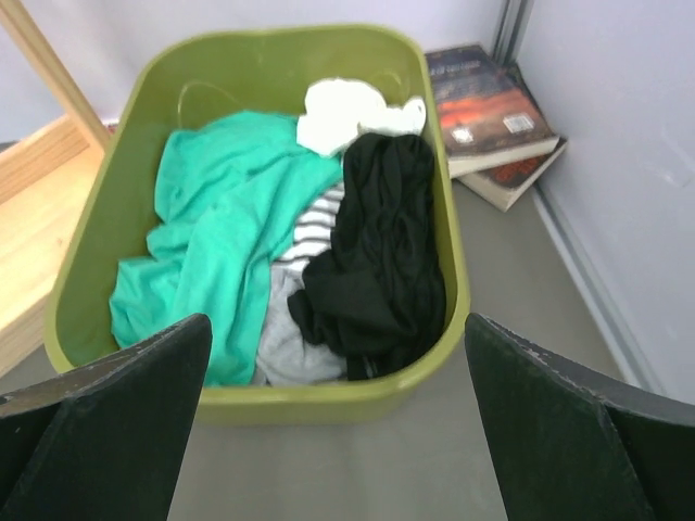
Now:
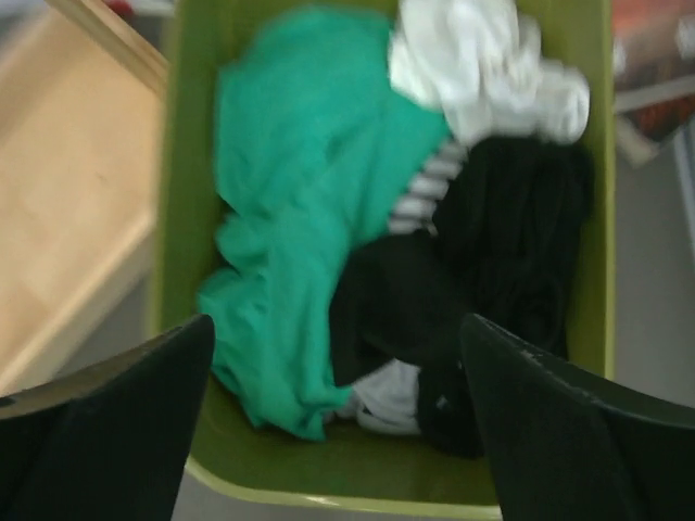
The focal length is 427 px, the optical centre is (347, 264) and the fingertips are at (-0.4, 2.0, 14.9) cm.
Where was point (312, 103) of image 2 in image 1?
[237, 150]
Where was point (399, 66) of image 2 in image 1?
[303, 130]
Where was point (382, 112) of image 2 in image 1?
[291, 154]
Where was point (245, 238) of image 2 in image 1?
[170, 235]
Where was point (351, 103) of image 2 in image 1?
[267, 150]
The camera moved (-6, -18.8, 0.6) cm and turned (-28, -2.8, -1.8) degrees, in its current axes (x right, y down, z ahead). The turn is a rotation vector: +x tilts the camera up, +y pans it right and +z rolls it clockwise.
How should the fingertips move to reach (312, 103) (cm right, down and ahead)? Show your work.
Match in image 1: (237, 150)
Lens distortion: small
Corrected for the turn = (237, 150) rotated by (28, 2.8, 1.8) degrees = (237, -134)
Disparity in y = -134 − 103 = -237 px
Pixels from centre = -134 − 264 = -398 px
Depth = (focal length × move down − pixels from centre × move ahead) / disparity = (427 × (-18.8) − (-398) × 0.6) / (-237) = (-8027.6 − (-238.8)) / (-237) = -7788.8 / (-237) = 32.9 cm
Right of the camera = (x − centre x) × depth / focal length = (312 − 347) × 32.9 / 427 = -2.7 cm
Down from the camera = (y − centre y) × depth / focal length = (103 − 264) × 32.9 / 427 = -12.4 cm
Offset = (right, down, depth) − fingertips = (-2.7, -12.4, 32.9) − (-0.4, 2.0, 14.9) = (-2.3, -14.4, 18.0) cm
Between the fingers? no
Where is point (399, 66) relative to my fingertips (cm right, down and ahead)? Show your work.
Match in image 1: (303, 130)
Lens distortion: small
Corrected for the turn = (303, 130) rotated by (28, 2.8, 1.8) degrees = (322, -170)
Disparity in y = -170 − 66 = -236 px
Pixels from centre = -170 − 264 = -434 px
Depth = (focal length × move down − pixels from centre × move ahead) / disparity = (427 × (-18.8) − (-434) × 0.6) / (-236) = (-8027.6 − (-260.4)) / (-236) = -7767.2 / (-236) = 32.9 cm
Right of the camera = (x − centre x) × depth / focal length = (399 − 347) × 32.9 / 427 = 4.0 cm
Down from the camera = (y − centre y) × depth / focal length = (66 − 264) × 32.9 / 427 = -15.3 cm
Offset = (right, down, depth) − fingertips = (4.0, -15.3, 32.9) − (-0.4, 2.0, 14.9) = (4.4, -17.3, 18.0) cm
Between the fingers? no
